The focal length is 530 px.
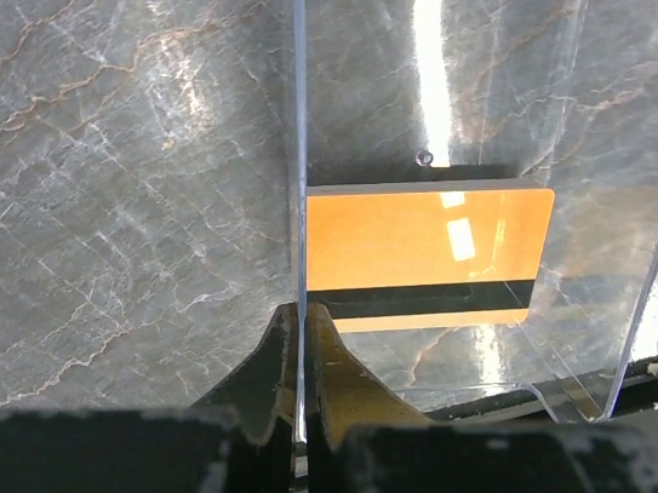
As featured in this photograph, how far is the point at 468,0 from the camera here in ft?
0.54

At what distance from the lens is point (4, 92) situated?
16.3 cm

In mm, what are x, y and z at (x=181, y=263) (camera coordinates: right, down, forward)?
(-57, 7, 201)

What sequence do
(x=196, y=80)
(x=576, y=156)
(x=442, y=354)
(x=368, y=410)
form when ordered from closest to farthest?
(x=368, y=410) < (x=196, y=80) < (x=576, y=156) < (x=442, y=354)

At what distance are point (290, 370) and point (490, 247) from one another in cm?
11.3

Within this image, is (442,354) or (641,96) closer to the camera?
(641,96)

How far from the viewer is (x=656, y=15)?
0.17 m

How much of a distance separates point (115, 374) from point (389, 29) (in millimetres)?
178

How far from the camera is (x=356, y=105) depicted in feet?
0.58

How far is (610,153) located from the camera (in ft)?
0.64

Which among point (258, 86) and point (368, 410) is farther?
point (258, 86)

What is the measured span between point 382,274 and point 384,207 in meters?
0.03

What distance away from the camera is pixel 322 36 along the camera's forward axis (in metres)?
0.17

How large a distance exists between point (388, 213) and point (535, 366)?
0.13 metres

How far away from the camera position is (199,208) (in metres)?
0.19

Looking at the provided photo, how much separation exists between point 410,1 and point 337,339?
0.11 m

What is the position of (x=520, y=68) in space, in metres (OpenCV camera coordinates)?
(0.063, -0.059, 0.176)

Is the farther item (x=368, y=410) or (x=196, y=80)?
(x=196, y=80)

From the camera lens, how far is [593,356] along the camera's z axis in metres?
0.25

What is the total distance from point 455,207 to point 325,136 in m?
0.05

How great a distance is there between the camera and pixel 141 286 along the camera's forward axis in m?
0.20

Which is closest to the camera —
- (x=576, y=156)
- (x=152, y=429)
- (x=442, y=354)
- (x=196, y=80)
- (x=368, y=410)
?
(x=152, y=429)

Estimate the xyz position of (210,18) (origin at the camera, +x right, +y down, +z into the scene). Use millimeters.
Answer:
(-36, -69, 159)
